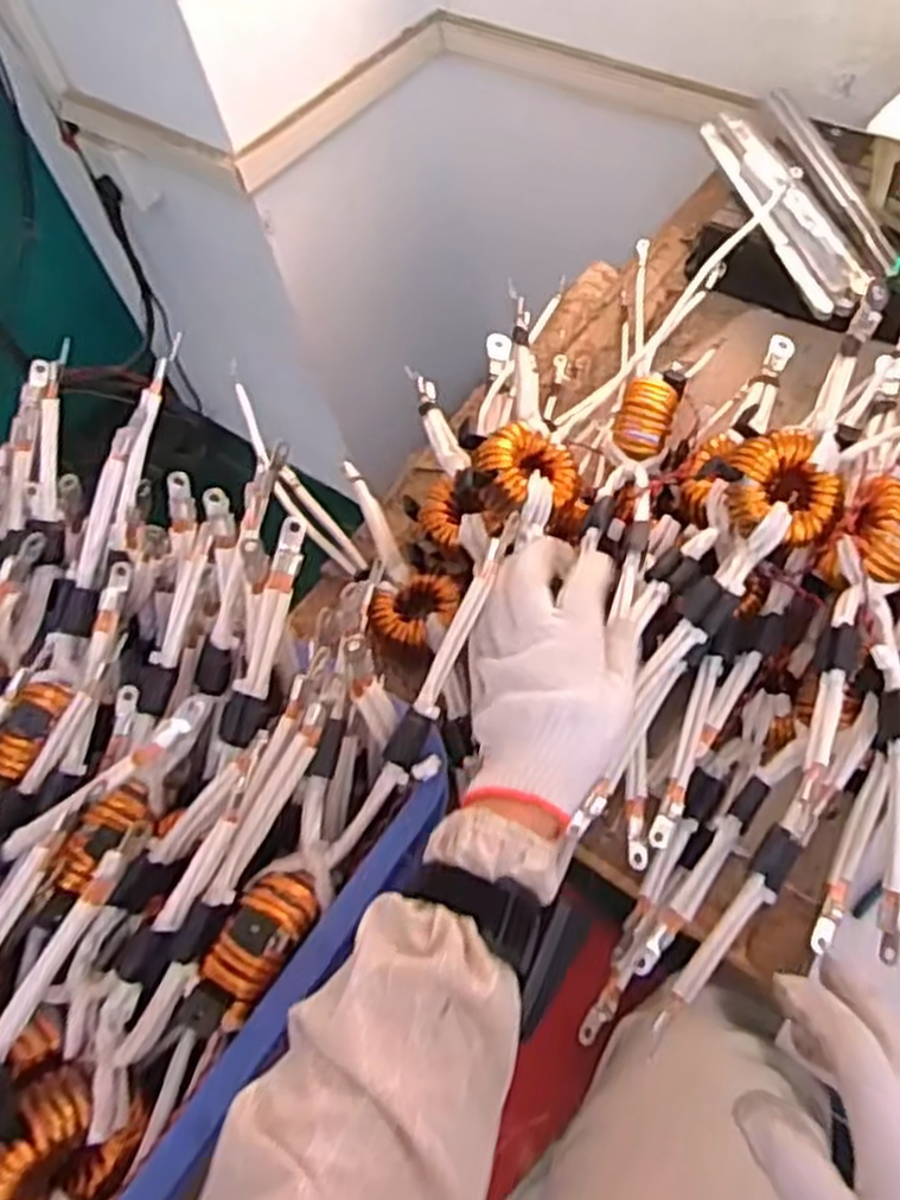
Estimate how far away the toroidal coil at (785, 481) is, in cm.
61.7
